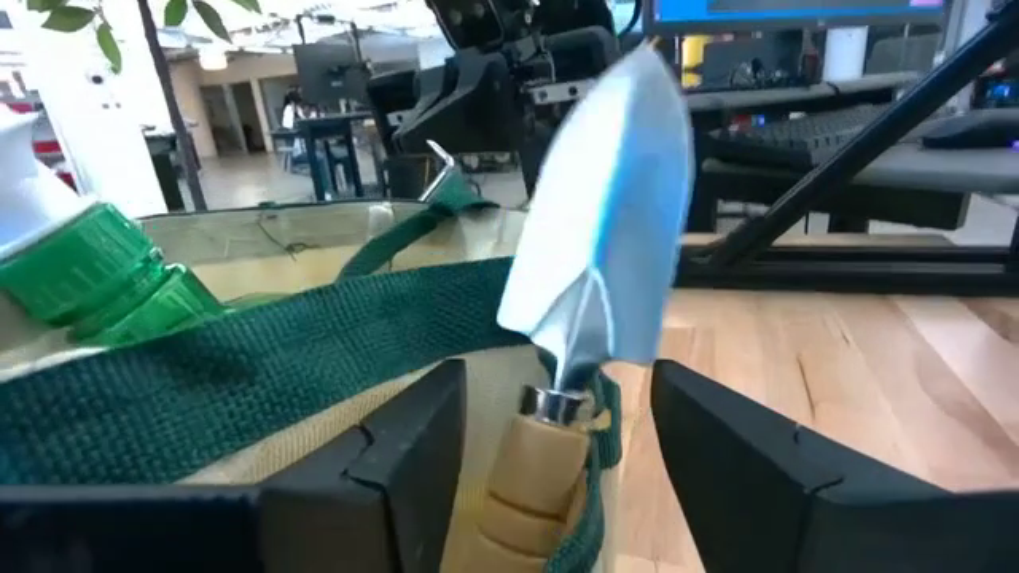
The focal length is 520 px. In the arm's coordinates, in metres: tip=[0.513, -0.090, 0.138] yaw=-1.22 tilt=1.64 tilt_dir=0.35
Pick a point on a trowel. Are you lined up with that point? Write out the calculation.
Trowel: at (602, 239)
Where the gripper would land if lowered straight down: (562, 381)
Error right in the image ≈ 0.006 m
Error up in the image ≈ -0.006 m (measured in the arm's xy plane; from this camera angle, the point appears above the landing spot)
Image right, in the arm's axes = (cos(yaw), sin(yaw)) = (cos(-1.22), sin(-1.22)) = (0.344, -0.939)
Image up, in the arm's axes = (-sin(yaw), cos(yaw)) = (0.939, 0.344)
Move = error right · image right + error up · image up = 0.006 · (0.344, -0.939) + (-0.006) · (0.939, 0.344) = (-0.004, -0.008) m
New position = tip + move = (0.513, -0.090) + (-0.004, -0.008) = (0.509, -0.098) m
Length of the move = √((-0.004)² + (-0.008)²) = 0.009 m
Lined up (within 0.02 m)? 0.009 < 0.02, so yes
